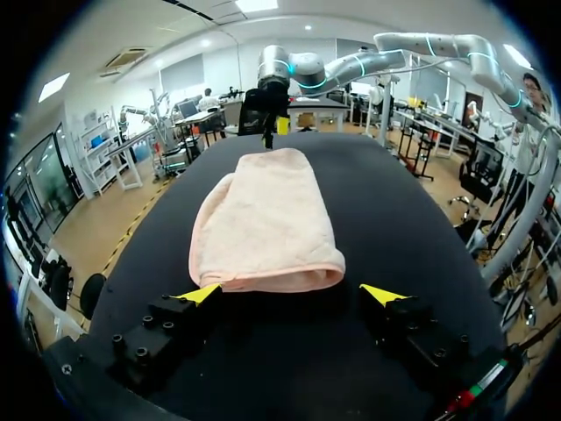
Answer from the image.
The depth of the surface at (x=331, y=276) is 0.197 meters.
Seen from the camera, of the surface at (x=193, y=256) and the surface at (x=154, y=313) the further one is the surface at (x=193, y=256).
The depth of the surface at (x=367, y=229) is 0.285 meters.
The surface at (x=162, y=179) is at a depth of 2.111 meters.
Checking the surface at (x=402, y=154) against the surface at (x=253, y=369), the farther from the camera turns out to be the surface at (x=402, y=154).
